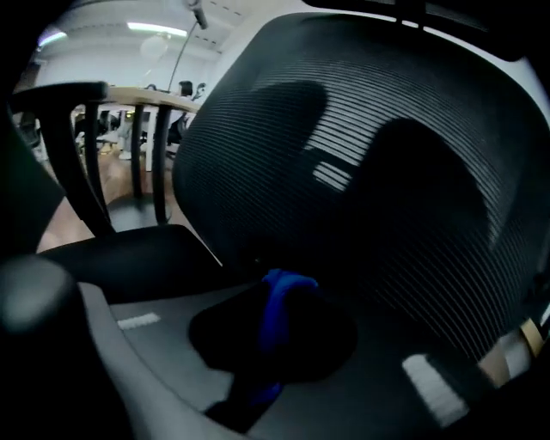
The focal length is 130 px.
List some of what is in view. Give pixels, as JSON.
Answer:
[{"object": "blue cloth", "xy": [283, 309]}, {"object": "mesh", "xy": [369, 173]}]

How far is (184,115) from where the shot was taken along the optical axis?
1.211 meters

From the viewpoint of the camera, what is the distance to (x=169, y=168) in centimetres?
136.7
